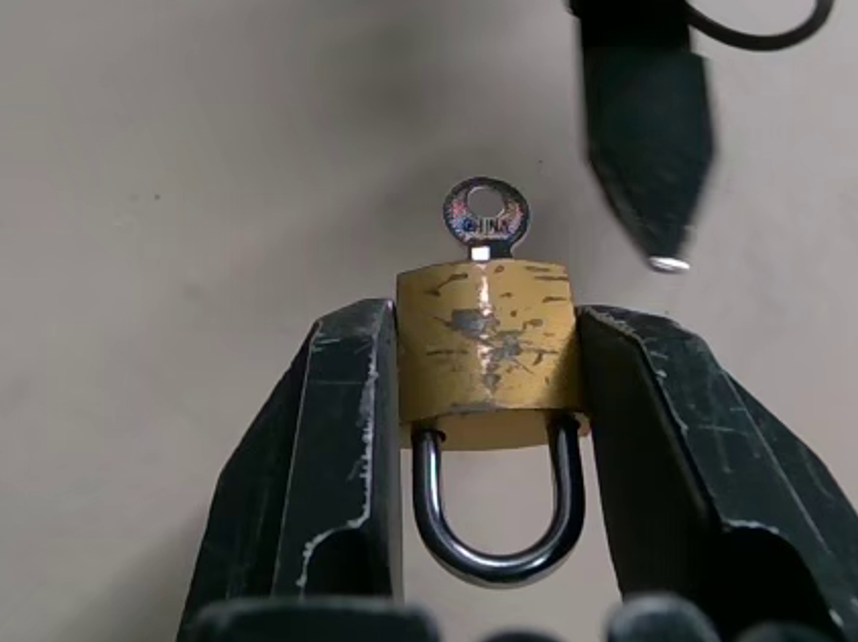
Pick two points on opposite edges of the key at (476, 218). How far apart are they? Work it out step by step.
Actual size ≈ 1.3 cm
Edges: (444, 218), (529, 218)
Size in the image = 529 − 444 = 85 px
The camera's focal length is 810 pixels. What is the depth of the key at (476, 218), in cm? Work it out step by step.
Depth = focal length × actual size ÷ size in the image = 810 × 1.3 ÷ 85 = 12.4 cm
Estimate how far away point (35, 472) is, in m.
0.131
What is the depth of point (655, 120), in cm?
17.3
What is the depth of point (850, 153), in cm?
37.3
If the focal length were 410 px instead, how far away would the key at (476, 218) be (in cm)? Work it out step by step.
Depth = focal length × actual size ÷ size in the image = 410 × 1.3 ÷ 85 = 6.3 cm
